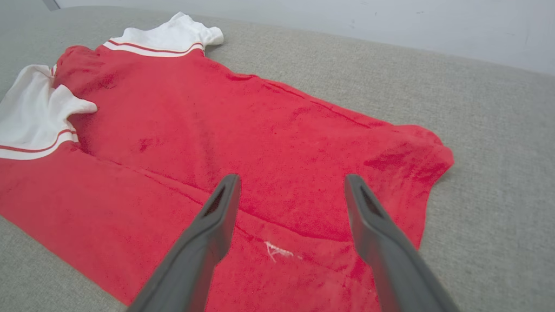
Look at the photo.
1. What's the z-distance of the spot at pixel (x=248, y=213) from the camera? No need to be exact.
About 19 centimetres from the camera.
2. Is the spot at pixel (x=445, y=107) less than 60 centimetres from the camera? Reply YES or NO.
YES.
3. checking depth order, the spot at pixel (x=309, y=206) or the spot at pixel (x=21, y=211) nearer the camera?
Looks like the spot at pixel (x=309, y=206).
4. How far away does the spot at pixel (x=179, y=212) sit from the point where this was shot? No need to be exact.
The camera is 20 centimetres from the spot at pixel (x=179, y=212).
